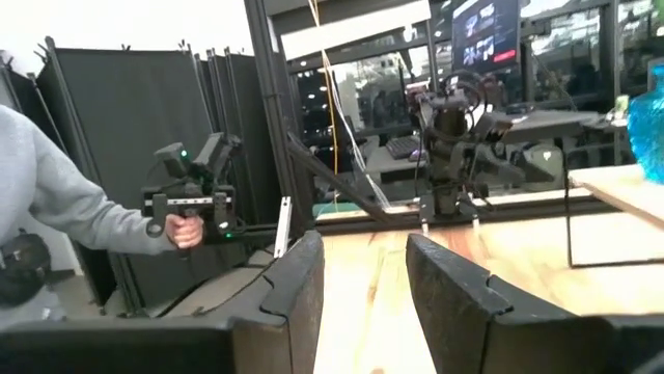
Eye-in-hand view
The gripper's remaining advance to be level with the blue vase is 11 inches.
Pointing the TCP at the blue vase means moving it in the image up.
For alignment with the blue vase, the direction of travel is right.
